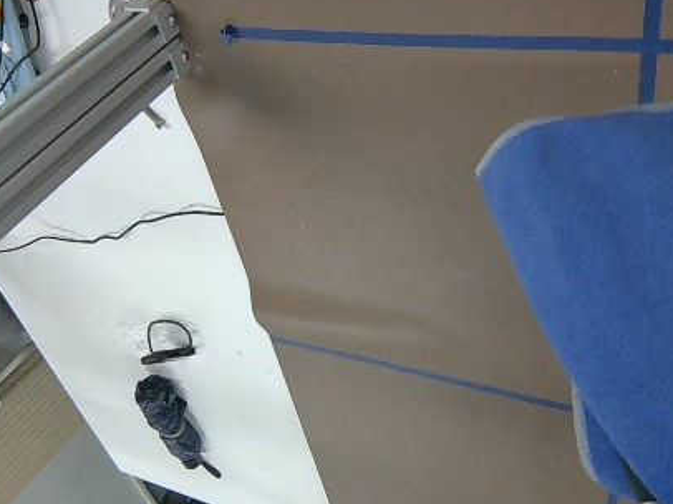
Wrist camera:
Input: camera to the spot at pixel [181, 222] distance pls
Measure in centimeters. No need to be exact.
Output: The camera sees the spot at pixel [181, 222] at a depth of 102 cm.
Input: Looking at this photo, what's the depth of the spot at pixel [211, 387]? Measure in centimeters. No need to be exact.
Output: In camera coordinates, the spot at pixel [211, 387] has a depth of 130 cm.
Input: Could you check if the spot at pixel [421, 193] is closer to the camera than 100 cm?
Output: Yes.
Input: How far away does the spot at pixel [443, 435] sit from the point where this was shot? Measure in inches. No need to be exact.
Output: The spot at pixel [443, 435] sits 35 in from the camera.
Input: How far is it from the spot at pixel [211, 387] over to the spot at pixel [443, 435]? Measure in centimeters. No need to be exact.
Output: From the spot at pixel [211, 387] to the spot at pixel [443, 435] it is 52 cm.
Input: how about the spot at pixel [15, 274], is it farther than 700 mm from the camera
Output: Yes.
